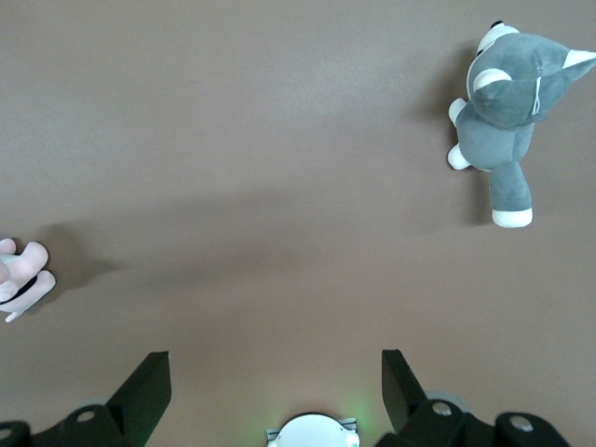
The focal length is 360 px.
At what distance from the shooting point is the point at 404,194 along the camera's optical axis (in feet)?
1.99

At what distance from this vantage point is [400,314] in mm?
661

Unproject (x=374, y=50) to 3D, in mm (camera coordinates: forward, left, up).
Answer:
(553, -115, 269)

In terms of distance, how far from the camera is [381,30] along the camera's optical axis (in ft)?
1.79

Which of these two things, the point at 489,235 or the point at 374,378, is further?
the point at 374,378

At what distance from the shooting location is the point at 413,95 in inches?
22.41

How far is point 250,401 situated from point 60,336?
1.243 feet

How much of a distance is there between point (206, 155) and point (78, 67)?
0.23m

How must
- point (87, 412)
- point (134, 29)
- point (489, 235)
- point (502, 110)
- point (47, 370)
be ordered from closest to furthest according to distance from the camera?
point (87, 412)
point (502, 110)
point (134, 29)
point (489, 235)
point (47, 370)

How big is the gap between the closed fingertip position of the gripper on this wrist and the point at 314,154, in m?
0.46

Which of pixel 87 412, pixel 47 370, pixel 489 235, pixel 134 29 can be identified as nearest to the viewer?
pixel 87 412

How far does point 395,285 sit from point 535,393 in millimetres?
375

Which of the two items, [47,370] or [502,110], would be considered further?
[47,370]

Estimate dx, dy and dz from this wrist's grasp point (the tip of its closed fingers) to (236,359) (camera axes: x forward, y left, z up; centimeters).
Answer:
(51.8, 11.1, -19.6)

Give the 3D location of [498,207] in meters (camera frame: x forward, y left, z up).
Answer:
(0.524, -0.290, 0.026)

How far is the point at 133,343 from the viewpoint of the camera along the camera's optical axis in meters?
0.67

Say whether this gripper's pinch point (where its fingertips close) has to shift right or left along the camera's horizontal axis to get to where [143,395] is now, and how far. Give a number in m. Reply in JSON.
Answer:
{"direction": "left", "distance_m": 0.043}

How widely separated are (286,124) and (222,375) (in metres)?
0.48

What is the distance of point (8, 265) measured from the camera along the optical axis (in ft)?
1.82

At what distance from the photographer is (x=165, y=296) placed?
2.130 feet

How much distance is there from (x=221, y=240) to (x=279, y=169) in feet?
0.52

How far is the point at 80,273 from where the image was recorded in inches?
25.11

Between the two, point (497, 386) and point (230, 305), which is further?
point (497, 386)

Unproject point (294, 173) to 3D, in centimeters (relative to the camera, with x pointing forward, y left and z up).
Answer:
(59.8, 0.9, 8.5)

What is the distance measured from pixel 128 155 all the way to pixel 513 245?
677 millimetres

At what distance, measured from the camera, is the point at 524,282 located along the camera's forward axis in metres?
0.65

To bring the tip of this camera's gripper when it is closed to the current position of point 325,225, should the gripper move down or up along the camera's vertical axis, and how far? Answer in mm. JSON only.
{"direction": "up", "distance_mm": 58}
